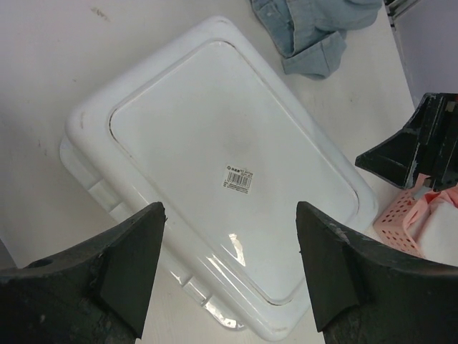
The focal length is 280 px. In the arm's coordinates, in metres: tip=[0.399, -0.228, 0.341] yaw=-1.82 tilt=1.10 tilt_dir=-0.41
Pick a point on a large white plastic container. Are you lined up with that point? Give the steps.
Large white plastic container: at (199, 132)
Where the gripper would land, going straight down: (182, 218)
Gap right in the image ≈ 0.016 m
Gap up in the image ≈ 0.102 m
Image right, in the arm's axes = (cos(yaw), sin(yaw)) = (cos(-1.82), sin(-1.82)) = (-0.247, -0.969)
Image up, in the arm's axes = (-sin(yaw), cos(yaw)) = (0.969, -0.247)
Move = gap right × image right + gap up × image up = 0.016 × (-0.247, -0.969) + 0.102 × (0.969, -0.247) = (0.095, -0.041) m
New position = tip + move = (0.399, -0.228) + (0.095, -0.041) = (0.494, -0.269) m
Distance to move = √(0.095² + (-0.041)²) = 0.103 m
Lined up (within 0.02 m)? 0.103 ≥ 0.02, so no
